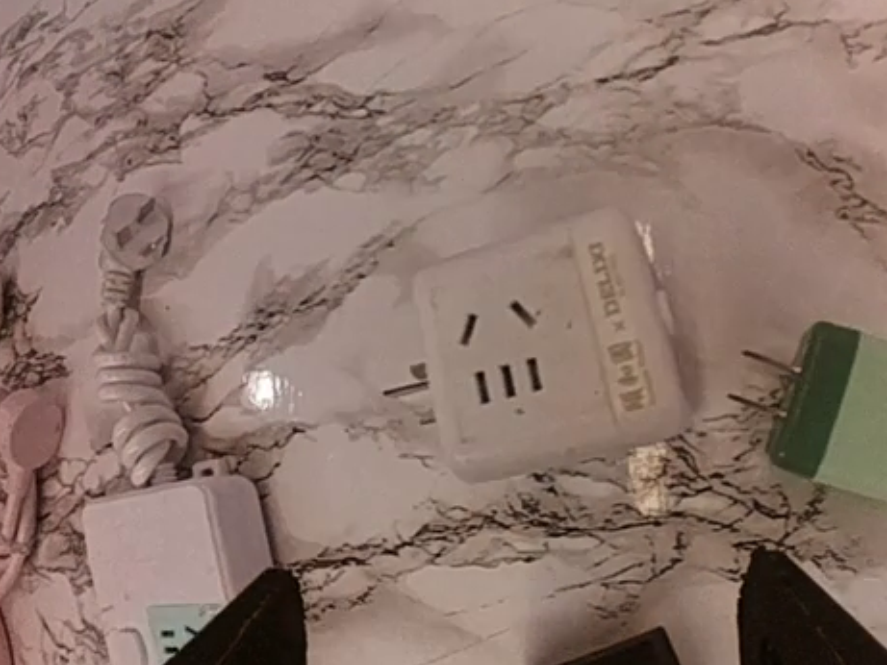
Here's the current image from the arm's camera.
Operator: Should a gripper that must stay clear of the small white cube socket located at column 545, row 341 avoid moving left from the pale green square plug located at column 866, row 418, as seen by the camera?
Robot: Yes.
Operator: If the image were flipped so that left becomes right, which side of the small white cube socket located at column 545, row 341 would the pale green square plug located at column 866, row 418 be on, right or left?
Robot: Left.
